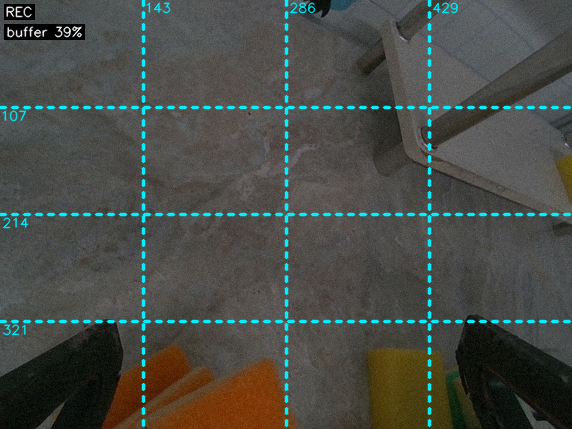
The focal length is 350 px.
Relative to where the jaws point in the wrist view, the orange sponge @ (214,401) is 8.2 centimetres down.
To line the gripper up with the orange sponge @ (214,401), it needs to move 3.5 centimetres to the left.
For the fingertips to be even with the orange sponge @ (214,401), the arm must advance 3.7 centimetres.
